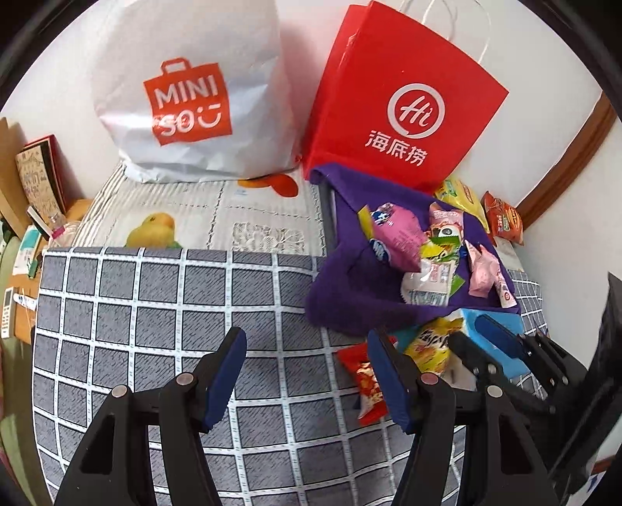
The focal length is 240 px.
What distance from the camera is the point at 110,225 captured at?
0.20 meters

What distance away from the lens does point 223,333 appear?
0.18 meters

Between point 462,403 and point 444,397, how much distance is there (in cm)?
1.1

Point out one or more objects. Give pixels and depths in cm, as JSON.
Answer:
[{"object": "checked blanket", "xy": [155, 311], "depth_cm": 17.0}]

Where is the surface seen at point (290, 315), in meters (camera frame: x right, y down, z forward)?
(-0.014, 0.039, 0.206)

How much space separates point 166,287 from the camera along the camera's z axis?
180 mm

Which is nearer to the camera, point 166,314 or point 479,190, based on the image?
point 166,314

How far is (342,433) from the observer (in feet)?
0.54

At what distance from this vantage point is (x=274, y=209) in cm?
27.8

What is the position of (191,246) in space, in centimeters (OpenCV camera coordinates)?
(-11.5, -2.4, 21.9)

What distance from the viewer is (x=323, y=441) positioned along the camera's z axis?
6.16 inches

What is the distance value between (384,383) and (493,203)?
24.65 inches

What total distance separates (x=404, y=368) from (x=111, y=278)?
229mm

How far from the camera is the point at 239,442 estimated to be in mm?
140

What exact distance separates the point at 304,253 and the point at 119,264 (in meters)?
0.19

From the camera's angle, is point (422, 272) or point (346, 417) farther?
point (422, 272)

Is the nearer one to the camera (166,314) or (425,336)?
(166,314)

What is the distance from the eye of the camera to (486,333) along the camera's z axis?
164mm
